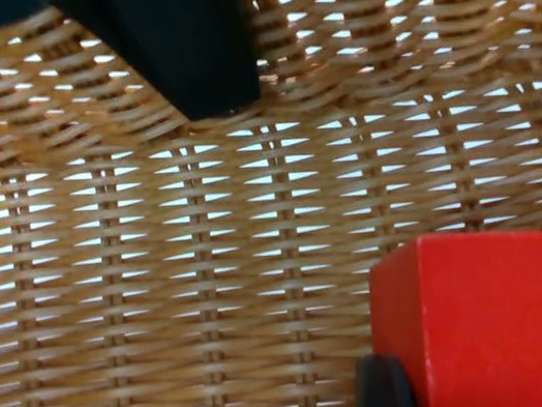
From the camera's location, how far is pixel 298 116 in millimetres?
187

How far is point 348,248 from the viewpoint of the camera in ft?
0.583

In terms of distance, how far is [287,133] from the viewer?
0.614 ft

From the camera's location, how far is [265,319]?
6.95 inches

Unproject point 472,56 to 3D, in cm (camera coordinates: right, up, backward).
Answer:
(5.6, 4.1, -17.8)

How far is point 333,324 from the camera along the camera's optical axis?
0.173 meters

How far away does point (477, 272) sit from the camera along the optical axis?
92 mm

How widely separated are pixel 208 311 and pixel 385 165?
0.066 m

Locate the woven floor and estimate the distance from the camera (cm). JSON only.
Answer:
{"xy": [171, 274], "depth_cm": 18.3}

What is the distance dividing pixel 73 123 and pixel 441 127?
10.6cm

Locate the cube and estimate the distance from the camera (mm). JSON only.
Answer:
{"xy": [521, 348], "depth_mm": 89}

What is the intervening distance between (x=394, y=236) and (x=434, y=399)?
0.091 m

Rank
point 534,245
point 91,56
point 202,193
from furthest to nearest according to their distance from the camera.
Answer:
1. point 202,193
2. point 91,56
3. point 534,245

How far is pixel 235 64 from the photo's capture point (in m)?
0.151

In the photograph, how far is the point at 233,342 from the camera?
176mm

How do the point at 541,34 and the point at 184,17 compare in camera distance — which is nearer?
the point at 184,17

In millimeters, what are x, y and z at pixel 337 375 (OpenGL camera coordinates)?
(18, -47, -170)

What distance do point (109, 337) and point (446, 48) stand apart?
0.124 metres

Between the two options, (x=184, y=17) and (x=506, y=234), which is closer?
(x=506, y=234)
